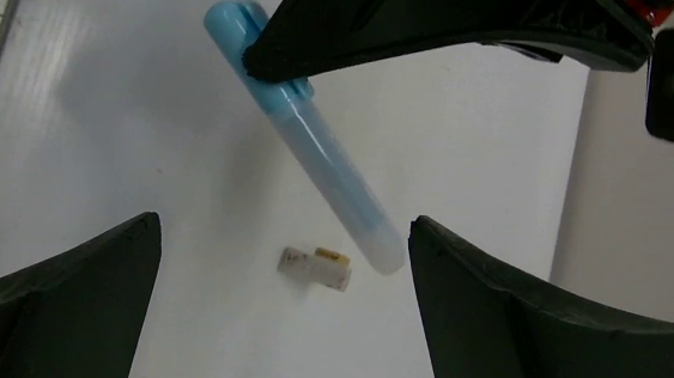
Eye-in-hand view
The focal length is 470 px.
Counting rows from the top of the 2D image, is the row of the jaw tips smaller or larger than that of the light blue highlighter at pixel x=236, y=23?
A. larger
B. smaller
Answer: A
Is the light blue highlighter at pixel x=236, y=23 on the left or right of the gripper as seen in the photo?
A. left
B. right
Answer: A
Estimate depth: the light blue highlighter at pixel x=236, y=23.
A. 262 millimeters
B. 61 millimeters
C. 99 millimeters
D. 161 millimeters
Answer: D
